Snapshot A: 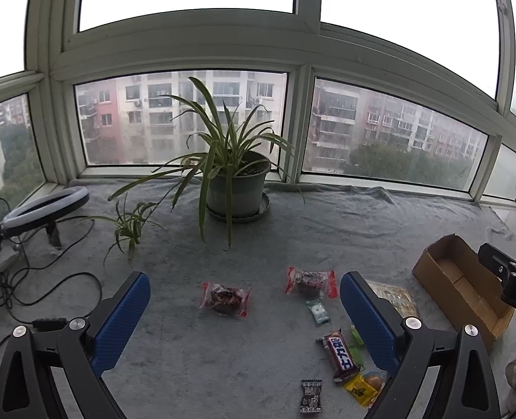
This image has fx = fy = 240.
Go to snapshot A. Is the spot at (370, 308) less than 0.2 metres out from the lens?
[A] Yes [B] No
A
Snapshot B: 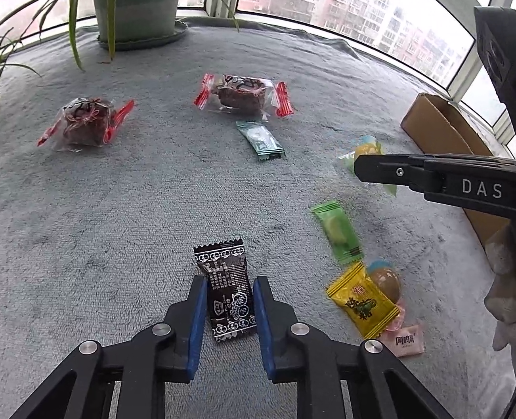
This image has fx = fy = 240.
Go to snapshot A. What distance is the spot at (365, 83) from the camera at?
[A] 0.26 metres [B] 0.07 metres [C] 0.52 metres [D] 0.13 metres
C
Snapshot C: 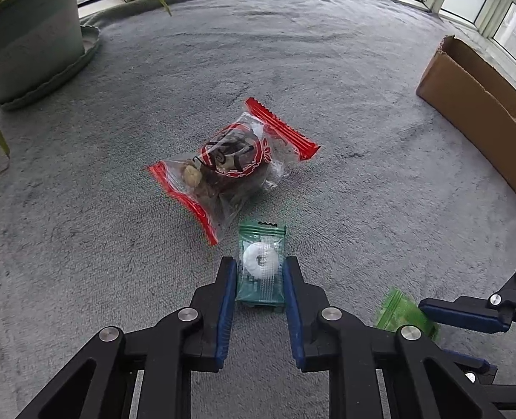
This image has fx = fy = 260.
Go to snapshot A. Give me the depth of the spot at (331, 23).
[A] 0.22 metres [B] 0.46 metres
B
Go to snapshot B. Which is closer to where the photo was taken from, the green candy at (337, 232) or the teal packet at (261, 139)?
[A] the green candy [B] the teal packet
A
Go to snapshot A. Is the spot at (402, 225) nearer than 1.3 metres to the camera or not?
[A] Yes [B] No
A
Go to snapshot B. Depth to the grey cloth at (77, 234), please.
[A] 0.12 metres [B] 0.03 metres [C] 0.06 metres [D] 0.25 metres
A
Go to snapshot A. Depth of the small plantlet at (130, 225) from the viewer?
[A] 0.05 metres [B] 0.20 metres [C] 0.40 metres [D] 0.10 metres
C
